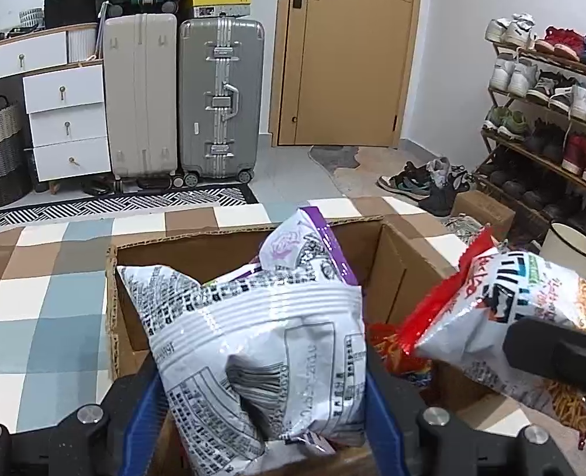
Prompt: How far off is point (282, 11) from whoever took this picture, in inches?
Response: 89.5

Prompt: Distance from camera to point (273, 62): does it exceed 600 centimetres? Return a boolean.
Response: False

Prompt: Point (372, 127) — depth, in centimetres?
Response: 307.0

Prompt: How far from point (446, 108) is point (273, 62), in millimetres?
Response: 1441

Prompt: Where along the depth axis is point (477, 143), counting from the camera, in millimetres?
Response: 2377

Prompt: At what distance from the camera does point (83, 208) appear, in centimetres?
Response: 155.0

